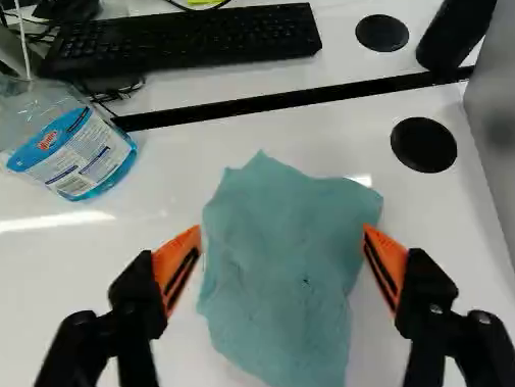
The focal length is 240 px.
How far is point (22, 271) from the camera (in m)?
0.298
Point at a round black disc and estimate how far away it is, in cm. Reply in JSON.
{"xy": [425, 145], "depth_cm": 34.1}
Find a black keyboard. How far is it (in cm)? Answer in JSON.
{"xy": [188, 41], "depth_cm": 38.7}
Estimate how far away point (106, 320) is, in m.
0.111
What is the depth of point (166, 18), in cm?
40.8
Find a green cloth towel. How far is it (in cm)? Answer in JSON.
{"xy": [284, 287], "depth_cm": 23.4}
